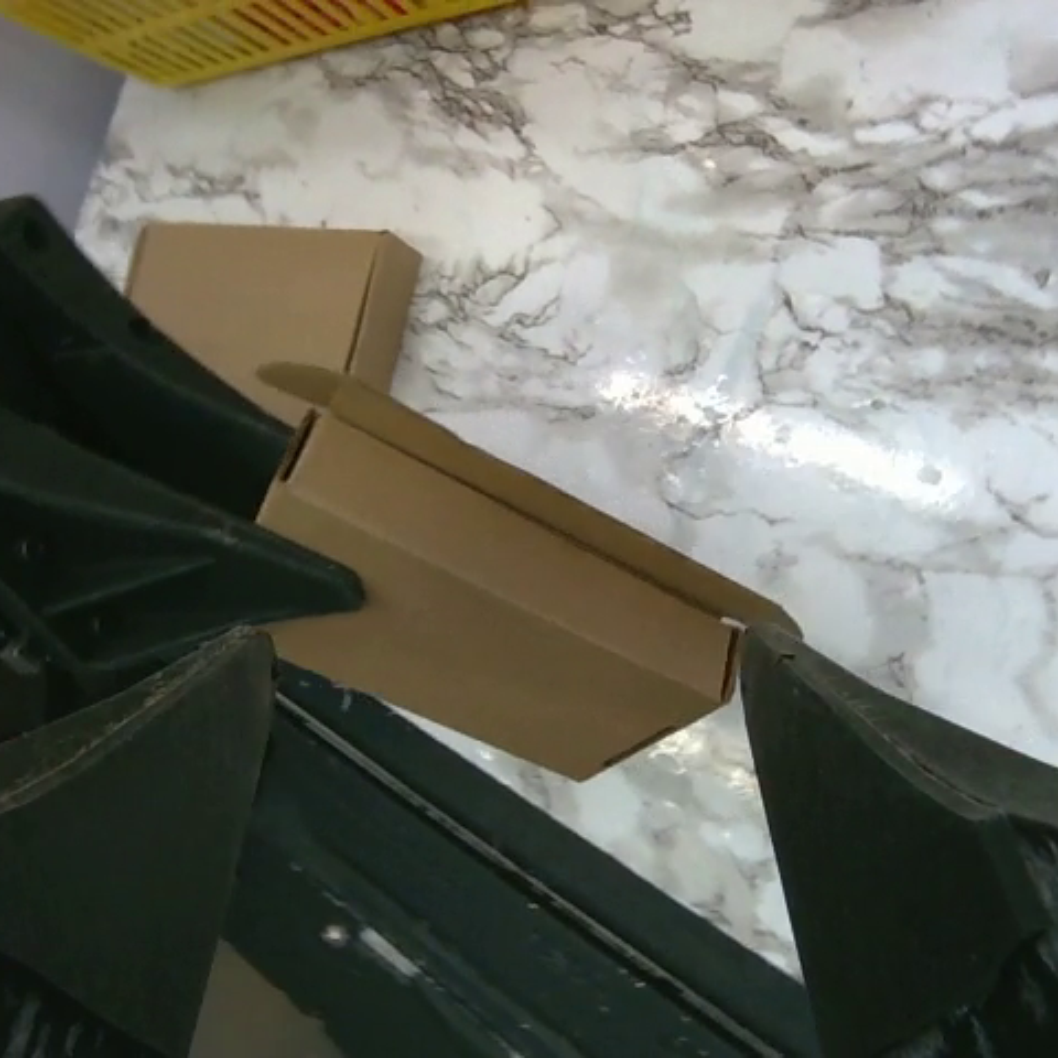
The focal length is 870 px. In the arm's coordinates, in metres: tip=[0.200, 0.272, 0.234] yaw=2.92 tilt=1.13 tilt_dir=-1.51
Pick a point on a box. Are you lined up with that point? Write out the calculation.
Box: at (525, 622)
Where the gripper would land, going straight down: (703, 660)
Error right in the picture ~ -0.035 m
Error up in the picture ~ 0.010 m
Picture right, in the arm's axes = (cos(yaw), sin(yaw)) = (cos(2.92), sin(2.92)) = (-0.976, 0.220)
Picture up, in the arm's axes = (-sin(yaw), cos(yaw)) = (-0.220, -0.976)
Move = error right * picture right + error up * picture up = -0.035 * (-0.976, 0.220) + 0.010 * (-0.220, -0.976) = (0.032, -0.017) m
Goal = tip + move = (0.200, 0.272) + (0.032, -0.017) = (0.232, 0.255) m
Length of the move = sqrt(0.032**2 + (-0.017)**2) = 0.036 m
Lined up (within 0.02 m)? 0.036 >= 0.02, so no
